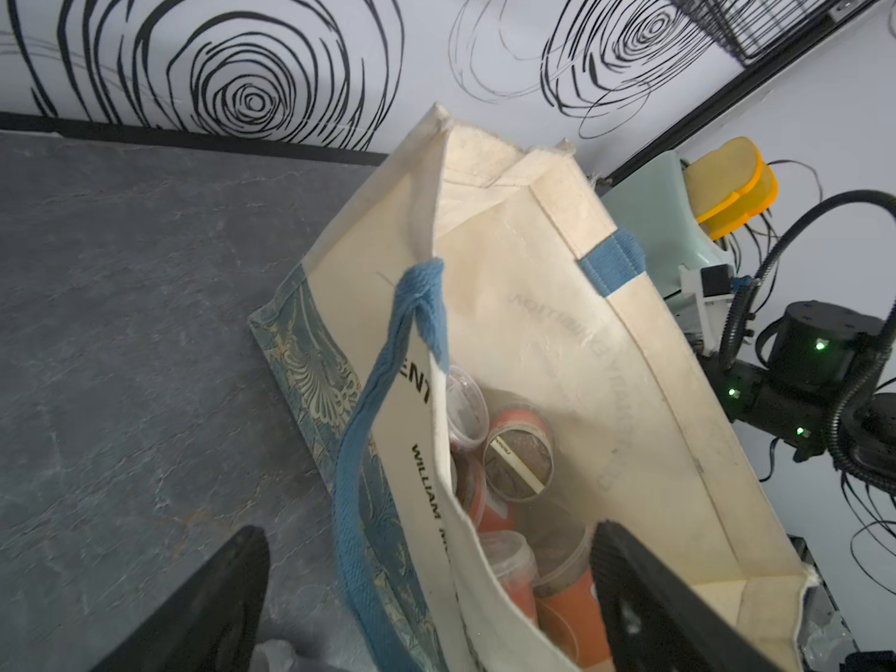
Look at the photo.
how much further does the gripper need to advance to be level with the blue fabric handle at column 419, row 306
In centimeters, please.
6.3 cm.
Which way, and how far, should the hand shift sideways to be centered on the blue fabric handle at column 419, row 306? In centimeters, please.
0.4 cm to the left.
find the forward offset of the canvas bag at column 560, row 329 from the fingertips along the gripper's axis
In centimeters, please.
23.1 cm.
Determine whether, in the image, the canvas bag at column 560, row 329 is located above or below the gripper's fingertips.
Above.
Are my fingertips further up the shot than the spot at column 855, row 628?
Yes.
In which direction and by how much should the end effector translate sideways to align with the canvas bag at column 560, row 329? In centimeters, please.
10.8 cm to the right.
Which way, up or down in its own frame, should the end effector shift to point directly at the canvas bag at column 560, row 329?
Down.
